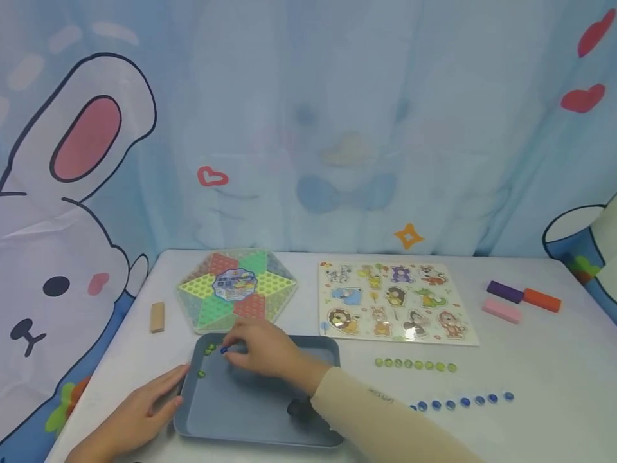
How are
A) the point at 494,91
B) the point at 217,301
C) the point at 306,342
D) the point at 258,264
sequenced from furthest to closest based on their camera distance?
1. the point at 258,264
2. the point at 217,301
3. the point at 306,342
4. the point at 494,91

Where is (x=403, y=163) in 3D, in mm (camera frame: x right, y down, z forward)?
(185, -148, 634)

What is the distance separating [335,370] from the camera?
0.449m

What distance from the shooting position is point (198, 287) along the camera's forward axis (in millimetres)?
702

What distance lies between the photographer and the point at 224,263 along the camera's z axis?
766 millimetres

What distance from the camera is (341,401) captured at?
0.405 m

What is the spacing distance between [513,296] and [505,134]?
371 mm

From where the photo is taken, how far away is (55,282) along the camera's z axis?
0.465 metres

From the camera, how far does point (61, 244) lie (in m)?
0.463

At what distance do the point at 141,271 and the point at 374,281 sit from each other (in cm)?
55.8

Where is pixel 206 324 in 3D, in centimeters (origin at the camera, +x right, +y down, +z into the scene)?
(-21.6, 21.7, 62.4)

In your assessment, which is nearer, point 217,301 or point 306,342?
point 306,342

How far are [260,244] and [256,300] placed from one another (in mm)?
177

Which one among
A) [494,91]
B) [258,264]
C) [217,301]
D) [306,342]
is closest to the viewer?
[494,91]

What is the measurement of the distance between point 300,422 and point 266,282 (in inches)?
12.48

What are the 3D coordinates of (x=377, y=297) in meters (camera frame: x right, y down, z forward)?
(0.148, 0.162, 0.703)

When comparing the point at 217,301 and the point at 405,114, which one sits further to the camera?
the point at 217,301

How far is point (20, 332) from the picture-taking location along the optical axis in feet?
1.378

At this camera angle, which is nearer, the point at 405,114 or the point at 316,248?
the point at 405,114

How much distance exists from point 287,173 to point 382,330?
1.318 ft

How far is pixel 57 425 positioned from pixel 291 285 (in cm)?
51.0

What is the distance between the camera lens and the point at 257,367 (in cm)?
47.8

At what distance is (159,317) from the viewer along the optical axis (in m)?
0.642
